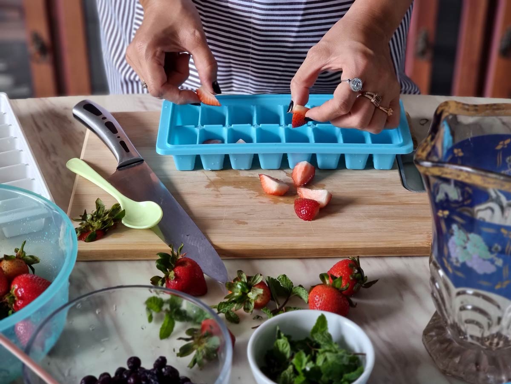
Input: Could you estimate how far the green plastic spoon at (131,207) is from the camera?
A. 16.3 inches
B. 33.8 inches
C. 7.8 inches
Output: B
Input: Which is nearest the camera out of point (267,53) and the strawberry slice on board at (315,195)?
A. the strawberry slice on board at (315,195)
B. point (267,53)
Output: A
Input: Determine whether the chef's knife at (149,189) is located at a distance greater than 17 inches from the camera.
A. No
B. Yes
Output: B
Input: Report the depth value at the blue ice cube tray at (271,135).
A. 81.0 inches
B. 17.9 inches
C. 172.3 inches
D. 38.0 inches
Output: D
Input: Identify the one closer to the camera: the whole strawberry at (179,273) or point (477,216).
A. the whole strawberry at (179,273)
B. point (477,216)
Output: B
Input: If I'm looking through this camera, how far away is the mint sprig at (170,313)?
A. 27.9 inches
B. 39.6 inches
Output: A
Input: What's nearer the camera in this picture, point (28,108) or point (335,192)?
A. point (28,108)
B. point (335,192)
Output: B
